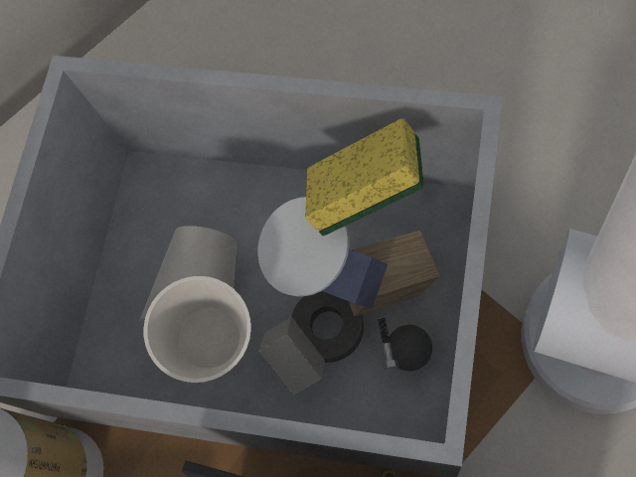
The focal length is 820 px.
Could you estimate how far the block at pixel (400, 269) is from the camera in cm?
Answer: Roughly 74.4 centimeters.
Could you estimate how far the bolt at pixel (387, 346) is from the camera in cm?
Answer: Roughly 75.0 centimeters.
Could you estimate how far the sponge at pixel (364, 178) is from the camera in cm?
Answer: Roughly 66.4 centimeters.
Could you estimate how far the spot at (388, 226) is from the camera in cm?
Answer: Roughly 83.1 centimeters.
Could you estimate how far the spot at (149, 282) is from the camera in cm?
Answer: Roughly 84.6 centimeters.
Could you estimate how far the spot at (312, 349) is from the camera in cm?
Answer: Roughly 76.3 centimeters.
